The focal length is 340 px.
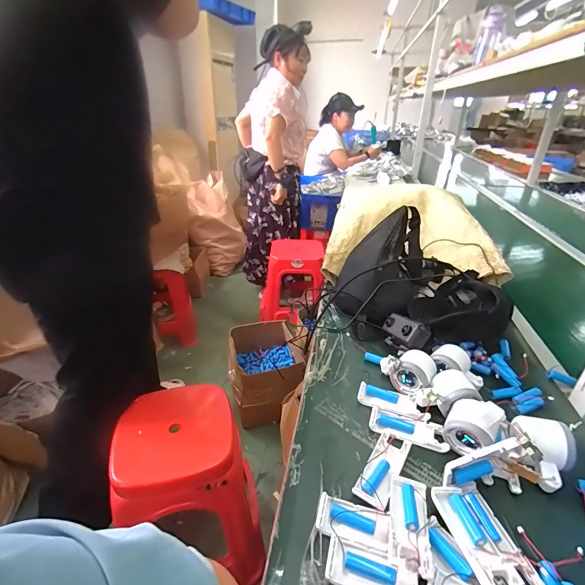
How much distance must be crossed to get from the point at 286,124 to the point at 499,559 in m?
1.64

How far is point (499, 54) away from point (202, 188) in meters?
1.81

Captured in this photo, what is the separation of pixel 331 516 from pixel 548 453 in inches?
10.94

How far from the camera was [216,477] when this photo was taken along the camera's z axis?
29.13 inches

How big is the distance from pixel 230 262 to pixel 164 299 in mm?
554

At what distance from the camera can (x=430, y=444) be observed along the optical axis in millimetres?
455

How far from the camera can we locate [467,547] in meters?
0.35

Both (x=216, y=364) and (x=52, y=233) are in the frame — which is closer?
(x=52, y=233)

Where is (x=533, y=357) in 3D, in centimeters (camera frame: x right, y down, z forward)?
(43.9, 11.9, 62.1)

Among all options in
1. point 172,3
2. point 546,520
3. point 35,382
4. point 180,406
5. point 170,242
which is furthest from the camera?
point 170,242

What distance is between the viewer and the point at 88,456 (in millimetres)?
951

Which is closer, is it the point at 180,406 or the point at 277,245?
the point at 180,406

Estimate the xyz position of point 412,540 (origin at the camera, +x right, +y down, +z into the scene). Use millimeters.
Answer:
(121, 250, 344)

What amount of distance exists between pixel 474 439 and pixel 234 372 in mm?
982

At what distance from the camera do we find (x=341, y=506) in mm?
380

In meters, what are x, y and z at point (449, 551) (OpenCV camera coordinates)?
(0.156, 0.258, 0.339)

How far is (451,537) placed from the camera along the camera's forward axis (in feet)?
1.17

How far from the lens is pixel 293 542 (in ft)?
1.18

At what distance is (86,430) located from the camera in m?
0.95

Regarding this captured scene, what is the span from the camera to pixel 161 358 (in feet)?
5.27

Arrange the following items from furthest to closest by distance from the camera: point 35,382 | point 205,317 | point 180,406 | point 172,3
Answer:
point 205,317 → point 35,382 → point 180,406 → point 172,3

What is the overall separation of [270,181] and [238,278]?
0.82 metres

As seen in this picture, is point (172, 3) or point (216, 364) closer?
point (172, 3)
